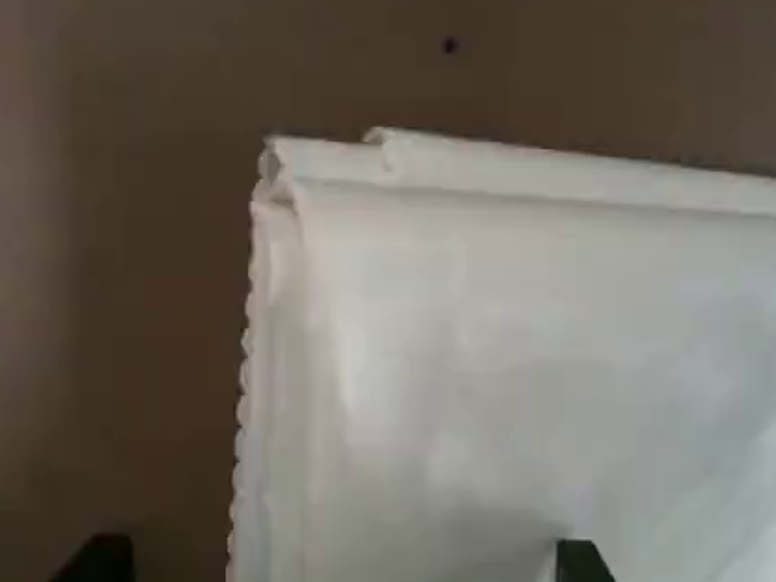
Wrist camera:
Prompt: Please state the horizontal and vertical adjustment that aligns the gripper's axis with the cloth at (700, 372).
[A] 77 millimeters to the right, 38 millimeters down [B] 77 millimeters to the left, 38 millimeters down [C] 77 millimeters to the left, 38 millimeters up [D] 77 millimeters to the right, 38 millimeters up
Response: D

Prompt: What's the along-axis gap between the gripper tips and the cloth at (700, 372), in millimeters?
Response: 9 millimeters

